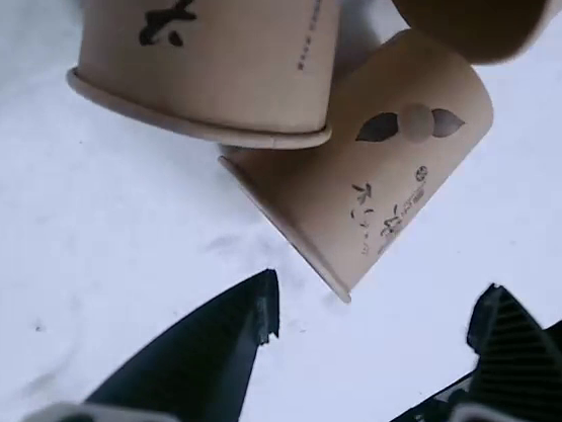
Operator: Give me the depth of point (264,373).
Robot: 35 cm
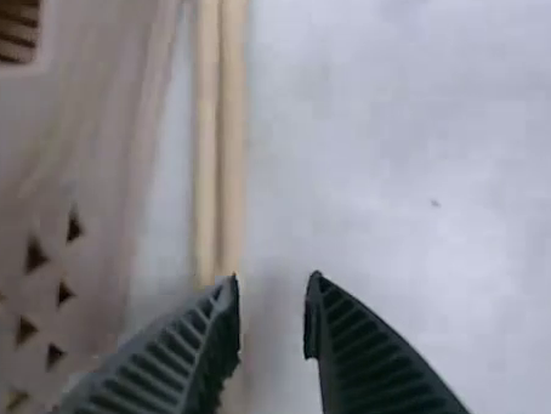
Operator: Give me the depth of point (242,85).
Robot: 13 cm
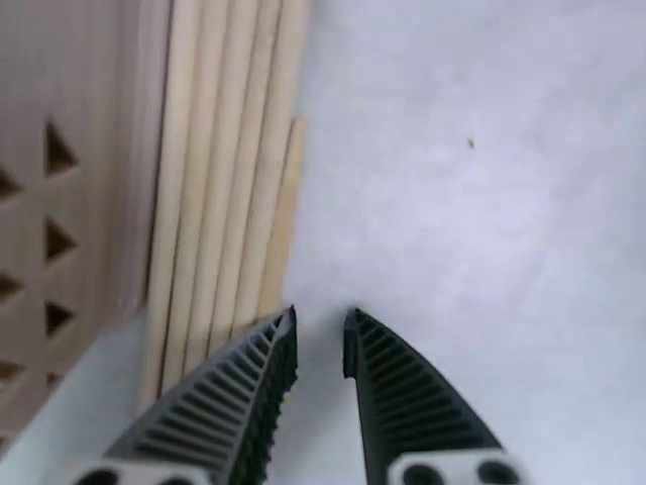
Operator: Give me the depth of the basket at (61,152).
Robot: 8 cm
